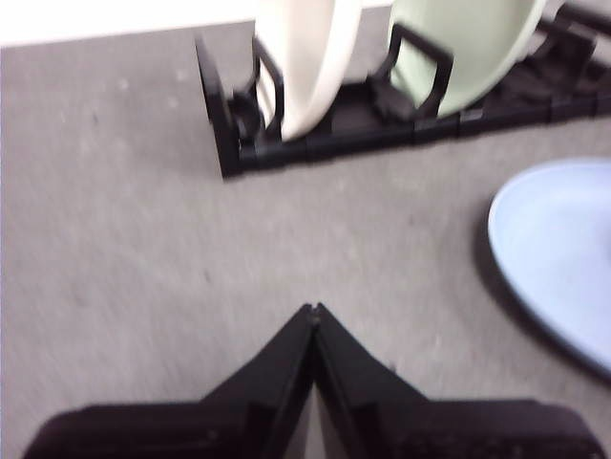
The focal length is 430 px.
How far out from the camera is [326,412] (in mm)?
106

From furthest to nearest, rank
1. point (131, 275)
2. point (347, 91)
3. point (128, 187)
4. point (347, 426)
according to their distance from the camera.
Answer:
point (347, 91)
point (128, 187)
point (131, 275)
point (347, 426)

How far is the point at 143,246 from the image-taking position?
0.290 m

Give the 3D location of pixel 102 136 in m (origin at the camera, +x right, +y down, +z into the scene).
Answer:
(-0.193, -0.087, 0.401)

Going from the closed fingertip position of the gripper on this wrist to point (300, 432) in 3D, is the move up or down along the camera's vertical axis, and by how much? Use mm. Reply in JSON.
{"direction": "down", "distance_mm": 18}

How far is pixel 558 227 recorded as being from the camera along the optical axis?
293mm

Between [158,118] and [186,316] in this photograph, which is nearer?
[186,316]

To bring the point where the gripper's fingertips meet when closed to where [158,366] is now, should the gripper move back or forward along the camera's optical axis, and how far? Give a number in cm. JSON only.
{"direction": "forward", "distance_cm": 9.9}

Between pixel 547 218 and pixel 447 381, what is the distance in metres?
0.151

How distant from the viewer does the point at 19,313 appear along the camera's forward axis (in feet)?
0.815

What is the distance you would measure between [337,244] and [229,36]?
0.443 meters

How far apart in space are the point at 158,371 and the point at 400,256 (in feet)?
0.518

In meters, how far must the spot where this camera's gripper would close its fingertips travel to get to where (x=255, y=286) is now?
0.145

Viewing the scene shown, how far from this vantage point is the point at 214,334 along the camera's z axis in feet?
0.779

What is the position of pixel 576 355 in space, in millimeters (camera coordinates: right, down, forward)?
(136, 65, 225)

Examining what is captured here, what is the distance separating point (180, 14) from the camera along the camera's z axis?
0.652 metres

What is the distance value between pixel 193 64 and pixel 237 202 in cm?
28.7

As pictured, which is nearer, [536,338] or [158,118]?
[536,338]

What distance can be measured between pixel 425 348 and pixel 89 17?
64.7cm

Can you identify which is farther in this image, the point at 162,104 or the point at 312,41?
the point at 162,104

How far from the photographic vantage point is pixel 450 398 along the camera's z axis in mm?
209

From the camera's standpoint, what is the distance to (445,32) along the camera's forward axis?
402 mm

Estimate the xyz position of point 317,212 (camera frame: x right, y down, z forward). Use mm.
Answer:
(3, -13, 316)

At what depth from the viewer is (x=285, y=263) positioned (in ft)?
0.913

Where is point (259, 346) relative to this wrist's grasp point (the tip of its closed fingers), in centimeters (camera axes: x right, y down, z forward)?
(-2.9, 3.2, 10.8)

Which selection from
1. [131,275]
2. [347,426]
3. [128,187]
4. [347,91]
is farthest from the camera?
[347,91]

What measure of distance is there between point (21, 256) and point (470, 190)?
0.318m
